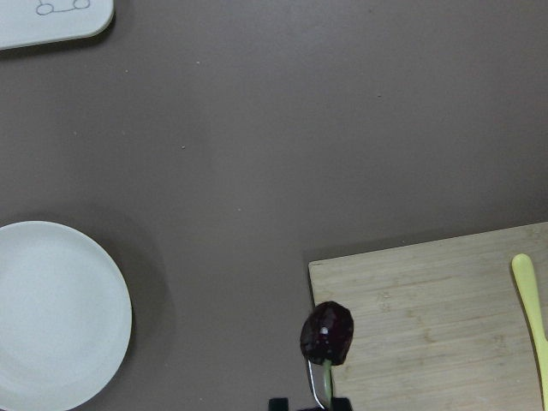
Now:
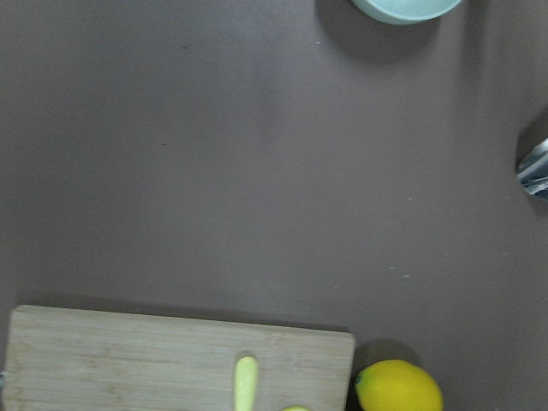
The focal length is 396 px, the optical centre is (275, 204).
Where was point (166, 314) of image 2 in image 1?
[430, 239]
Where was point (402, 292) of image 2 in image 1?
out of view
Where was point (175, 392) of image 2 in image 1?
[464, 303]
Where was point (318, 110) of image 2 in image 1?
[502, 24]
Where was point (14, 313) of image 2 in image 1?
[312, 267]
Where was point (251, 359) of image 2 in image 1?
[522, 256]
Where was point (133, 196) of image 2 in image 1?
[372, 146]
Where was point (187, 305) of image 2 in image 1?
[445, 226]
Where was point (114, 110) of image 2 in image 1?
[336, 80]
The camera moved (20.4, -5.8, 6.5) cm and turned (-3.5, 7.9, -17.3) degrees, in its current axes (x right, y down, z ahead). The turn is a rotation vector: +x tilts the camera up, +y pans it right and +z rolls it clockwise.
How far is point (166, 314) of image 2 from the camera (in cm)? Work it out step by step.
In image 1: (430, 239)
Lens distortion: small
Corrected for the turn = (430, 239) rotated by (3.5, -7.9, 17.3) degrees = (357, 249)
Parallax in x = 357 - 166 = 191 px
Pixels from centre = 357 - 275 = 82 px
Depth = (focal length * move right - pixels from centre * move ahead) / parallax = (396 * 20.4 - 82 * 6.5) / 191 = (8078.4 - 533) / 191 = 7545.4 / 191 = 39.5 cm
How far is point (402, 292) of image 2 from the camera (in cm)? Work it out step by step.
In image 1: out of view, so can't triangulate
Estimated depth ≈ 42.8 cm
